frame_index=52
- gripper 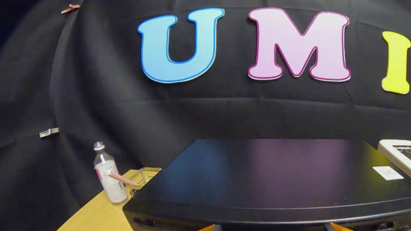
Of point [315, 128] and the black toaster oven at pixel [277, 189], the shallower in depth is the black toaster oven at pixel [277, 189].
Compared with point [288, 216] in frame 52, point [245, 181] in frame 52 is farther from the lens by seven centimetres.
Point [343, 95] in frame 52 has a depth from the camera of fifty-eight centimetres.
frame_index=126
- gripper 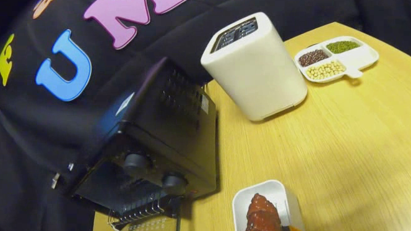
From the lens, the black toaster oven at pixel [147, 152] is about twenty-four centimetres away.
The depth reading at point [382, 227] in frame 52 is nine centimetres.
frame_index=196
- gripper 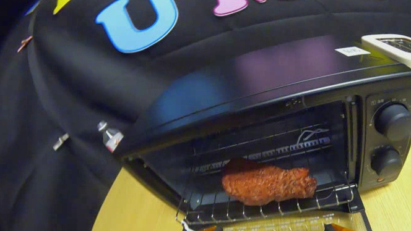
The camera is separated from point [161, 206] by thirty-eight centimetres.
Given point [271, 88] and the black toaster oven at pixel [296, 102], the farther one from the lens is point [271, 88].
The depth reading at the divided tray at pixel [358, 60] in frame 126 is twenty-six centimetres.
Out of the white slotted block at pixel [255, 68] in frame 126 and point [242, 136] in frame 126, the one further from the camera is point [242, 136] in frame 126.
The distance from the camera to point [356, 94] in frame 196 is twelve centimetres.
